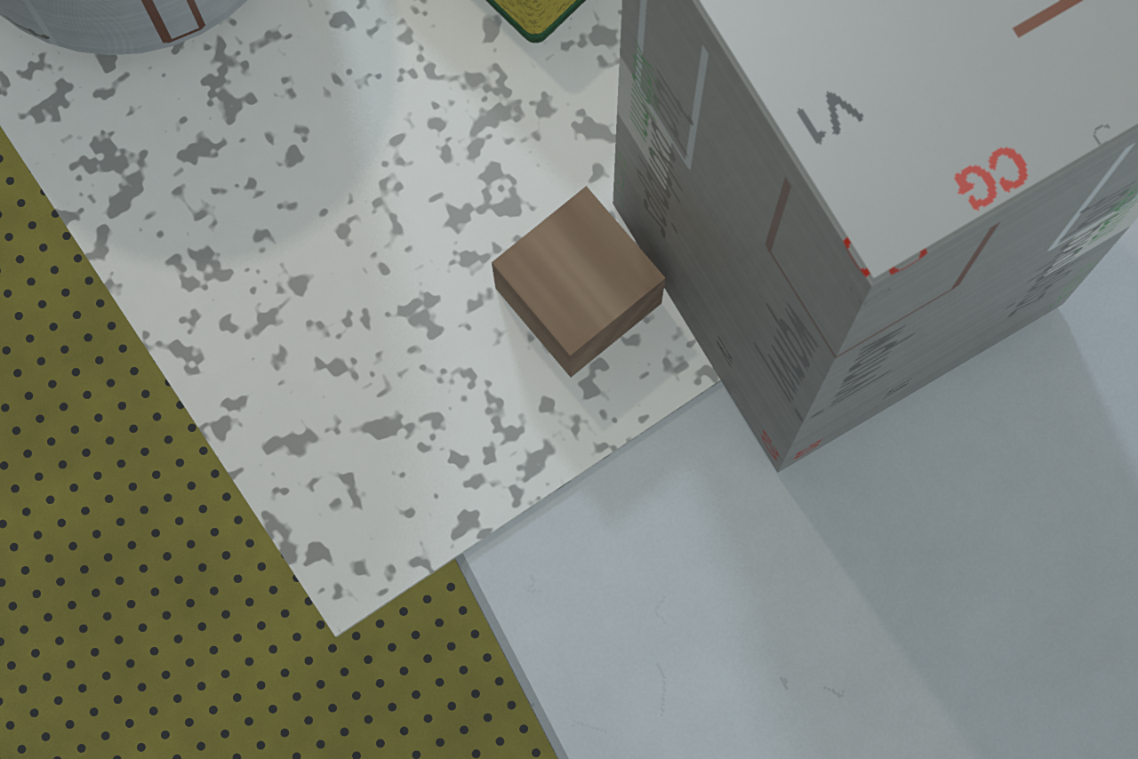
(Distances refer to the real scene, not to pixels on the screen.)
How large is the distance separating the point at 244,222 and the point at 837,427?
0.142 m

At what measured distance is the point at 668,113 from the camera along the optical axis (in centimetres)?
47.8

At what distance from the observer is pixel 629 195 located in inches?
22.59

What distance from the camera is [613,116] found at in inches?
23.93

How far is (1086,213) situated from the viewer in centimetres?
46.6

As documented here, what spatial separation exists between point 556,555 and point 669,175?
0.114 m

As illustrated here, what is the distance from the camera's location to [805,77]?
40.5 cm

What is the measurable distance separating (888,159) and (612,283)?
0.577 feet

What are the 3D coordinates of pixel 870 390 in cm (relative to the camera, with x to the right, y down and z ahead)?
(6.1, 0.2, 54.0)

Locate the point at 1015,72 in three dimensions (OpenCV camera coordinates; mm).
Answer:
(68, -47, 405)

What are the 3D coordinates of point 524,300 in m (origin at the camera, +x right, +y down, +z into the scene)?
(-0.009, -0.017, 0.573)

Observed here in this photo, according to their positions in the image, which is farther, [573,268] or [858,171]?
[573,268]

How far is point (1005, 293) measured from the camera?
0.512 metres

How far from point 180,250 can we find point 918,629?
18.5 cm

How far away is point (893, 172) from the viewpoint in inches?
15.83

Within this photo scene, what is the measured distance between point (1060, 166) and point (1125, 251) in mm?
209

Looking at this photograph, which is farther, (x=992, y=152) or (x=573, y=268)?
(x=573, y=268)

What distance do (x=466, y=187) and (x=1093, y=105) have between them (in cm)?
22.6

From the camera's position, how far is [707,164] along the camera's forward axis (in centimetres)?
47.0

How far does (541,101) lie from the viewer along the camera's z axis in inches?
23.96
